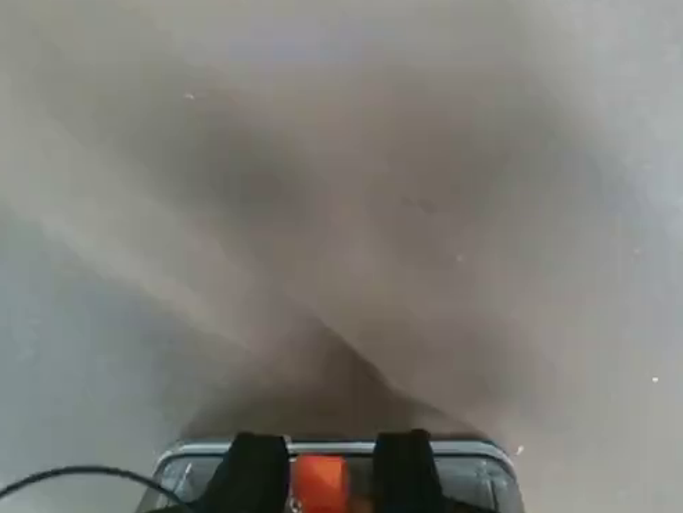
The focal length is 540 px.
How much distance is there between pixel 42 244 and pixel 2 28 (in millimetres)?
58

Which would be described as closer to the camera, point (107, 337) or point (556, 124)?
point (556, 124)

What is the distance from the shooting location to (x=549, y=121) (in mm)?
130

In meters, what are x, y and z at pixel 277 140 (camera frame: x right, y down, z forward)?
(-0.016, -0.029, 0.139)

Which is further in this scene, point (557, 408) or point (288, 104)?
point (557, 408)

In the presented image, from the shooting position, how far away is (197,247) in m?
0.156

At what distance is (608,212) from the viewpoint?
0.139 m

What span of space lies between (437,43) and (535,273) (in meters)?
0.068

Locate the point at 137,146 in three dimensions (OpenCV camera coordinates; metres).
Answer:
(-0.053, -0.028, 0.143)

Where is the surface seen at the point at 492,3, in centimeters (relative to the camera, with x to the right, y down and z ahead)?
(3.3, -5.5, 11.9)

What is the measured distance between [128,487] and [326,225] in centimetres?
14.4

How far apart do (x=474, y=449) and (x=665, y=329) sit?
7.3cm

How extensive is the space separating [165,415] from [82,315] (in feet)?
0.152

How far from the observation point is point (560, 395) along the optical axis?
6.72 inches

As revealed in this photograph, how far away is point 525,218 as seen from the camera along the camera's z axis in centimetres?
14.2

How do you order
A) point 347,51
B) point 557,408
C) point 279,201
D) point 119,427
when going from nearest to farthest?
1. point 347,51
2. point 279,201
3. point 557,408
4. point 119,427

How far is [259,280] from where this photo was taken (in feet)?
0.523

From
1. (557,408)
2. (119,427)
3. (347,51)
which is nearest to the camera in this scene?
(347,51)

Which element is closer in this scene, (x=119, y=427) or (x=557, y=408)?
(x=557, y=408)

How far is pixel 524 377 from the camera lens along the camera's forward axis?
16.8 cm

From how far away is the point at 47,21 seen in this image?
130 millimetres

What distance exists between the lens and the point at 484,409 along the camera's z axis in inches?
6.95

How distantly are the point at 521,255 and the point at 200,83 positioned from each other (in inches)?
3.74
